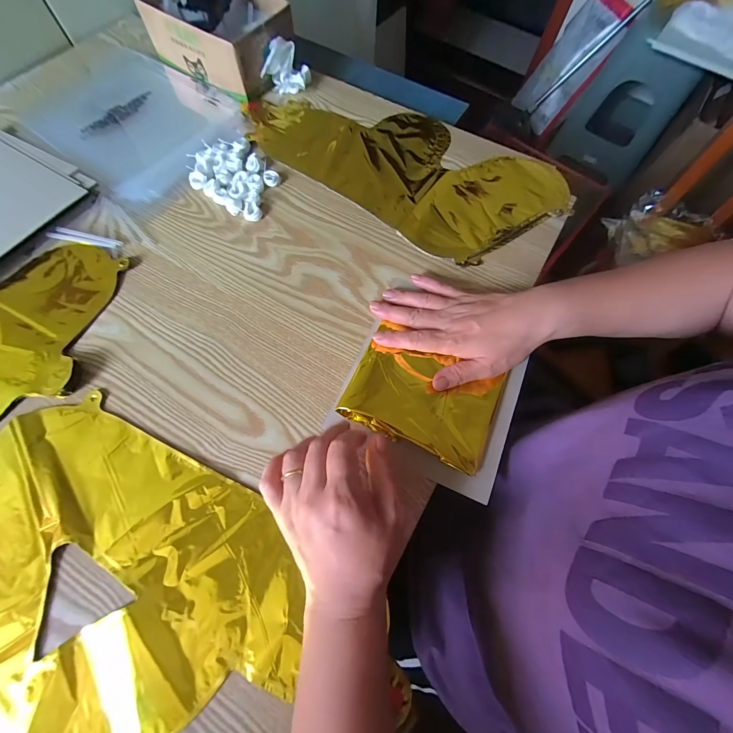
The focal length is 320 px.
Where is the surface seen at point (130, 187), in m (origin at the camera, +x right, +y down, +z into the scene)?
(-0.305, -0.231, 0.418)

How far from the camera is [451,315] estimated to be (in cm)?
32.5

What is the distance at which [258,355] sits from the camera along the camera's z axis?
33.7 cm

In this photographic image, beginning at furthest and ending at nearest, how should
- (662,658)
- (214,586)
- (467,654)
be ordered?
1. (467,654)
2. (214,586)
3. (662,658)

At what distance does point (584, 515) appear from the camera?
0.200 metres

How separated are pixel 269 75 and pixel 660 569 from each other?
0.685m

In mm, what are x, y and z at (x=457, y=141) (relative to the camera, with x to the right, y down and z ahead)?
(132, -326, 469)

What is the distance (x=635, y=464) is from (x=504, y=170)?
414mm

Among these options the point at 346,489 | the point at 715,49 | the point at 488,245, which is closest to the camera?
the point at 346,489

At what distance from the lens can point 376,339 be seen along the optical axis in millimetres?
336

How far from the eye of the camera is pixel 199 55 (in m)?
0.465

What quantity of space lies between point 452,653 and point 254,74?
776mm

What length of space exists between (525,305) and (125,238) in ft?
1.500

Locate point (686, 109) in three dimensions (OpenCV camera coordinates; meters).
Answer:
(1.305, -1.049, 1.320)

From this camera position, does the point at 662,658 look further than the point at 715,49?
No

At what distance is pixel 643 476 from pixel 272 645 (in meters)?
0.281

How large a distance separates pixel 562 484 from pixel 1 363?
523mm

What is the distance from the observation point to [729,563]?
14.4 centimetres

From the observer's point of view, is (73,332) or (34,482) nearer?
(34,482)

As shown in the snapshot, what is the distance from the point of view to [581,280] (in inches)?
12.10

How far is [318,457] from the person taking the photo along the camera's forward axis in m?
0.232

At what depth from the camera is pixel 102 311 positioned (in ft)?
1.159

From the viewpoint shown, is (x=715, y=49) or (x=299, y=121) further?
(x=715, y=49)
